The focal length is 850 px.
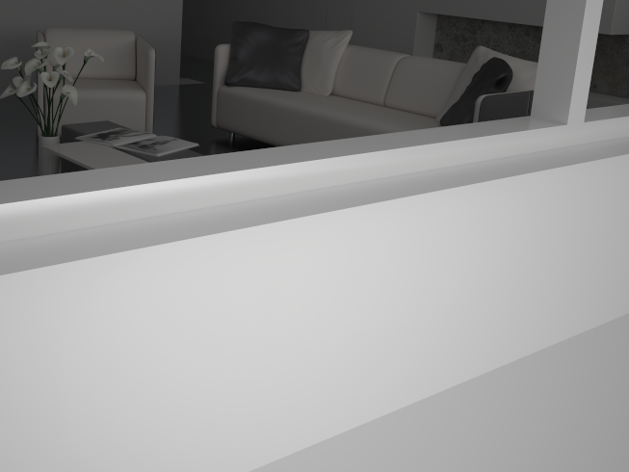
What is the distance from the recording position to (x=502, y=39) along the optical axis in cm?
737

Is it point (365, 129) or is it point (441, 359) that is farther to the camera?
point (365, 129)

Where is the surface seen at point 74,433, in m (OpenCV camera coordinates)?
(-0.52, 0.43, 1.85)

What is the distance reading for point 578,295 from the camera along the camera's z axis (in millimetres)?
3228

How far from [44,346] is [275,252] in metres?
0.62

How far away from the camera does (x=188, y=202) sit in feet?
4.84

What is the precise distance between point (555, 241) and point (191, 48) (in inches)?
315

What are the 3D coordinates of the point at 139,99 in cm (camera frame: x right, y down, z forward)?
(-115, -89, 543)

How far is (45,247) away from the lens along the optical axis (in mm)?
1250

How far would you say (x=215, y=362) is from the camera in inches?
81.7

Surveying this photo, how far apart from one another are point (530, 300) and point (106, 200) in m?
1.98

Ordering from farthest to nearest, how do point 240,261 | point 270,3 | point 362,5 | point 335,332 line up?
point 270,3
point 362,5
point 335,332
point 240,261

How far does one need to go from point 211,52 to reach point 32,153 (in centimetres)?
514

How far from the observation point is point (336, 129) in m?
5.18

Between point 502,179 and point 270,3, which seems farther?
point 270,3

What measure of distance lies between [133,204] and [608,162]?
2.18m

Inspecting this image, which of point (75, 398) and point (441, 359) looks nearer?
point (75, 398)

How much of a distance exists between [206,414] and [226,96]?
13.2 ft

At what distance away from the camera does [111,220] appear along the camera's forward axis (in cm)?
138

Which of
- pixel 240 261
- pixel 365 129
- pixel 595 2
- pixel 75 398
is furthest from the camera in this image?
pixel 365 129

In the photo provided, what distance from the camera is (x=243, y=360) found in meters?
2.14

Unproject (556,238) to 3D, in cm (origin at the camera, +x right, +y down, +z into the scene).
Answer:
(83, 0, 301)

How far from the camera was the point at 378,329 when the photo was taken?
2.47 metres
